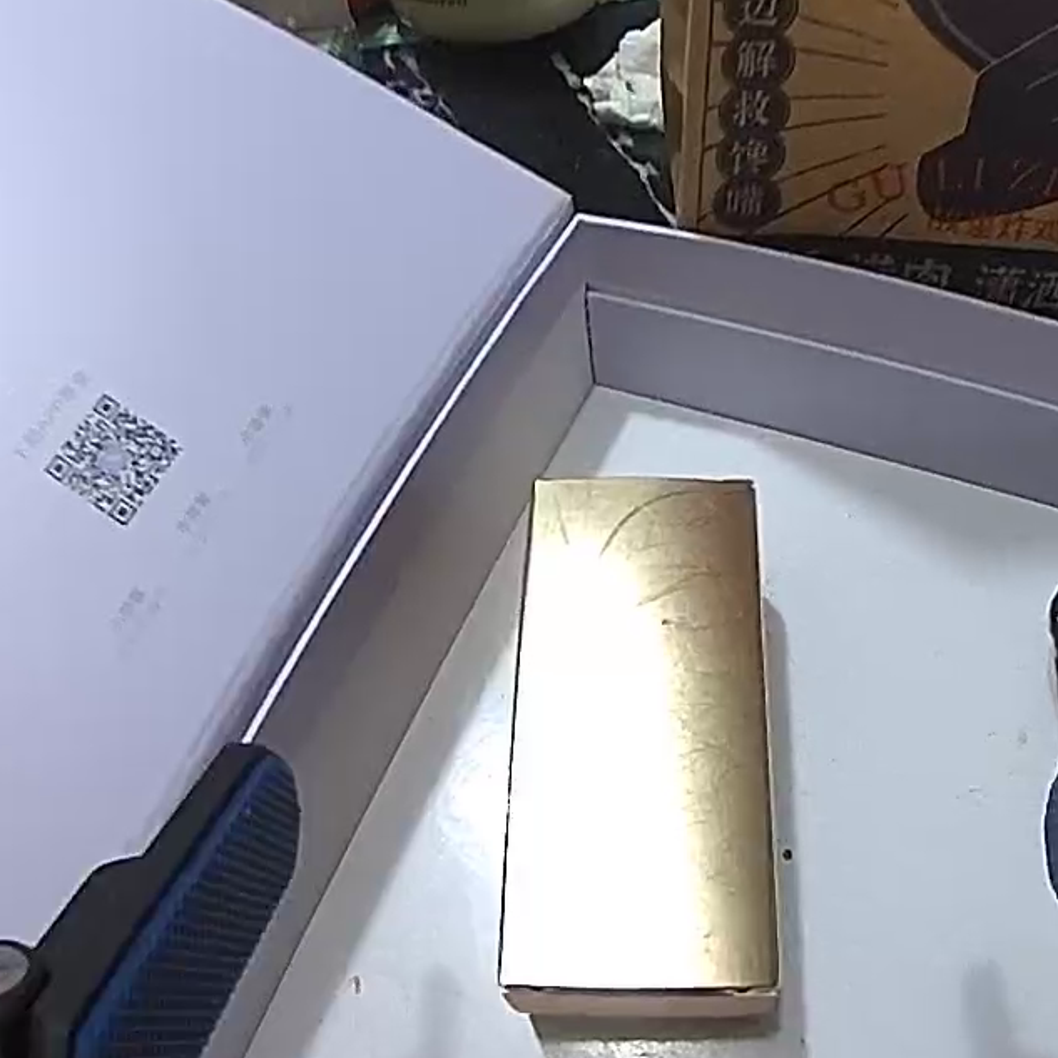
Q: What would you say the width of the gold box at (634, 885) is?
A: approx. 0.043 m
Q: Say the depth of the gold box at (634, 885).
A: approx. 0.154 m
